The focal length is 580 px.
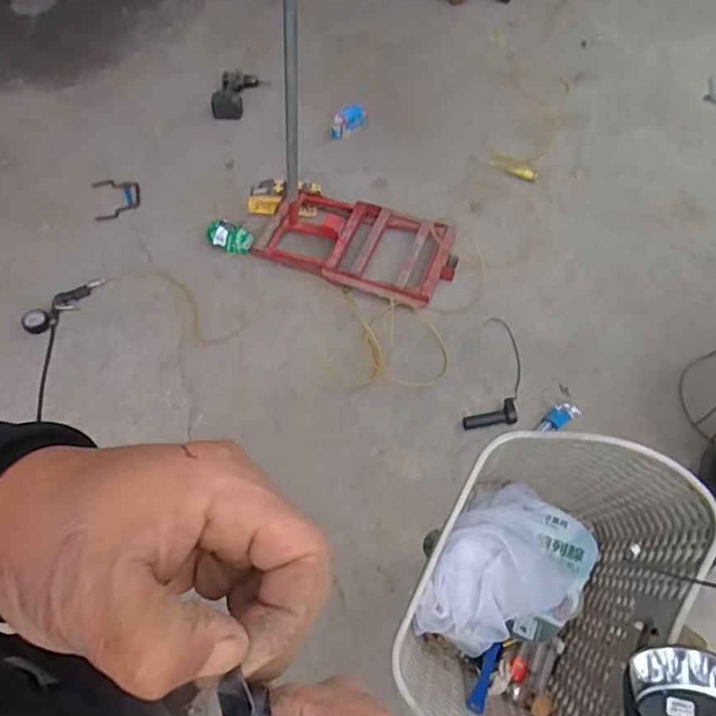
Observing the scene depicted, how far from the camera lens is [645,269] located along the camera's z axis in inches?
68.79

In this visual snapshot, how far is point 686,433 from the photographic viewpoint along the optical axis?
4.774 ft

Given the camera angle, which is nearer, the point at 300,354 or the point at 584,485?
the point at 584,485

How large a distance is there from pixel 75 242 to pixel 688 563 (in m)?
1.841

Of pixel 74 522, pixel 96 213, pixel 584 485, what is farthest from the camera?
pixel 96 213

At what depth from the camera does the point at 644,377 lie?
1.537m

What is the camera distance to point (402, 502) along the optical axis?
4.474 ft

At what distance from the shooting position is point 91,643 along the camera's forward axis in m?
0.154

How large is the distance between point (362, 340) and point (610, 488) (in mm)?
996

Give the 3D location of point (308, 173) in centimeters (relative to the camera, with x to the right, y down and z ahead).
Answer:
(-17.5, -64.9, 203.6)

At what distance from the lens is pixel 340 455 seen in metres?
1.483

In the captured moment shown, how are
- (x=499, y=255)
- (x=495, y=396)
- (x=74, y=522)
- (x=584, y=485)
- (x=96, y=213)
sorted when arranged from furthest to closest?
1. (x=96, y=213)
2. (x=499, y=255)
3. (x=495, y=396)
4. (x=584, y=485)
5. (x=74, y=522)

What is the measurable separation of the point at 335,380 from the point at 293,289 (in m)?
0.309

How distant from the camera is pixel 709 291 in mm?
1680

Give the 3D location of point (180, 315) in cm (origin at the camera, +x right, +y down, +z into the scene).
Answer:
(-49.6, -11.8, 161.1)

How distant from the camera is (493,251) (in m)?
1.771

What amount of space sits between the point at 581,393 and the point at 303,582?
146.0 centimetres

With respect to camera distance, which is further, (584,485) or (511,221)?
(511,221)

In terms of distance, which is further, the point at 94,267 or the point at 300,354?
the point at 94,267

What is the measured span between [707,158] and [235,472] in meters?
2.330

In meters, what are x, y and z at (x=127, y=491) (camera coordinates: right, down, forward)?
(-0.070, 0.041, 0.176)

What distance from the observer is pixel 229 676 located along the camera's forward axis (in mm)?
175

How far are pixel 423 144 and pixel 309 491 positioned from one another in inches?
48.13
